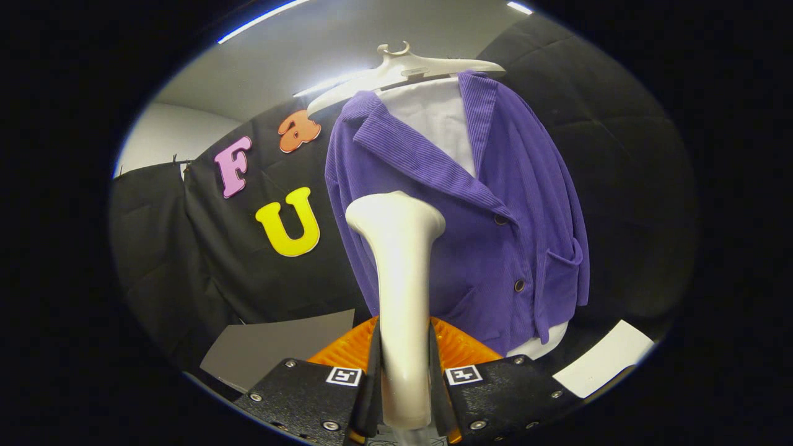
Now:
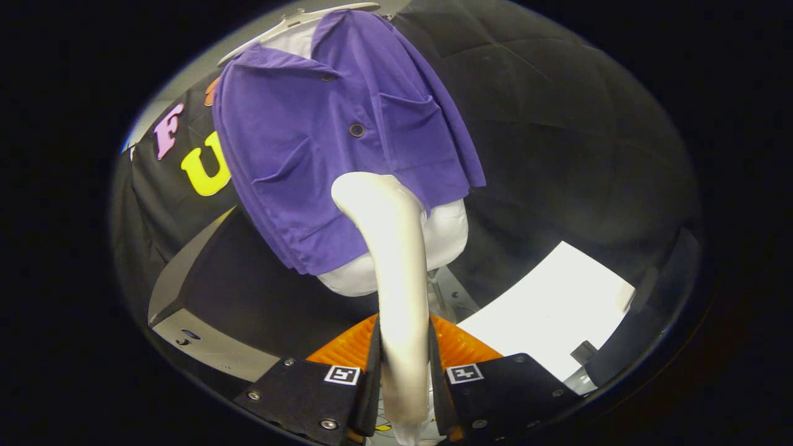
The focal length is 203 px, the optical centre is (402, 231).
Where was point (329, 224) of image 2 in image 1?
hidden
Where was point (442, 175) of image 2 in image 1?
[566, 308]
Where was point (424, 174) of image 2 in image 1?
[555, 310]
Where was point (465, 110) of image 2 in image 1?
hidden
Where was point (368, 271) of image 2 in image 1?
hidden
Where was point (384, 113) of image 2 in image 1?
[548, 268]
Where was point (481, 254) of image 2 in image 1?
hidden
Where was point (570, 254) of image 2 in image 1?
[623, 333]
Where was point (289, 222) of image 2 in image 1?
hidden
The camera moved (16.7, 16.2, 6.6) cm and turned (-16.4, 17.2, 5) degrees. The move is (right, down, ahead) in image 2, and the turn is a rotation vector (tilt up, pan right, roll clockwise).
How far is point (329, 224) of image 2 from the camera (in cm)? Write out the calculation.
In image 1: hidden, so can't triangulate
Depth by eye ~ 32.1 cm
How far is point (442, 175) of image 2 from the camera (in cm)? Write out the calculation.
In image 1: (566, 308)
Lens distortion: too large to triangulate
Depth by eye ~ 32.9 cm
